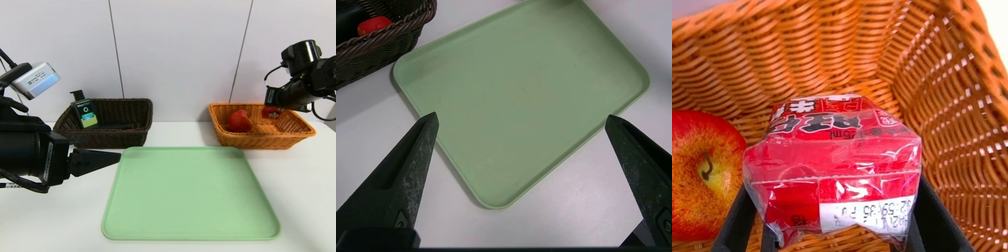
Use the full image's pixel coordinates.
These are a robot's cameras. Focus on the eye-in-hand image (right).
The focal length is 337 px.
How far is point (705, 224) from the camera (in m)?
0.186
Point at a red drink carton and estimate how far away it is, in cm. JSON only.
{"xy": [827, 157], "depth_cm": 8.1}
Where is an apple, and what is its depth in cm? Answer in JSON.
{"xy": [681, 176], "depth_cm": 17.8}
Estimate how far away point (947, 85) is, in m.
0.200
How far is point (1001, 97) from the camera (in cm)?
17.0
